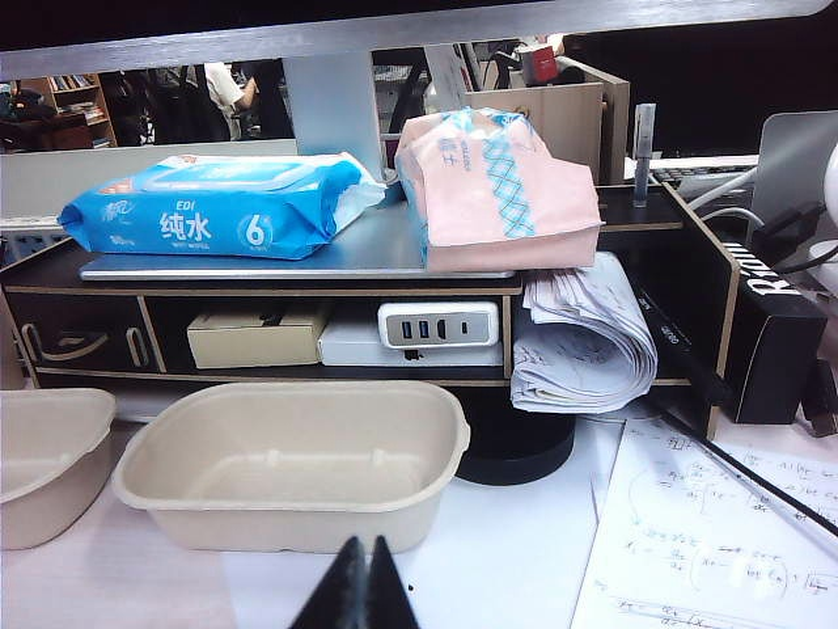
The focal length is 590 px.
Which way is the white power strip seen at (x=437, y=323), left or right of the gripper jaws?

right

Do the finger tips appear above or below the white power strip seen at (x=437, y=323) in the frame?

below

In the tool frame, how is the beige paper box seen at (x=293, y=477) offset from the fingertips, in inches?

left by 3.1, then down by 8.0, then forward by 8.0

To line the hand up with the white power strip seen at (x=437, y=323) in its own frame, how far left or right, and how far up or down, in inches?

right by 0.4, then down by 4.8

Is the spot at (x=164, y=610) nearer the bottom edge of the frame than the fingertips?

yes

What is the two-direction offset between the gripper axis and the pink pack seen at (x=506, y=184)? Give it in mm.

right by 50, then down by 37

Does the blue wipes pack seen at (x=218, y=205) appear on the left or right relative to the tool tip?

left

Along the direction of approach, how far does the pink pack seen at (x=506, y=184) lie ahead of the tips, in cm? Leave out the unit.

27.7

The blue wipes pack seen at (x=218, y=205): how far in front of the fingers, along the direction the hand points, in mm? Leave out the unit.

308

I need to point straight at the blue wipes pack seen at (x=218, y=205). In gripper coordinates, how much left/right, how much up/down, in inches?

left by 5.3, then down by 2.5

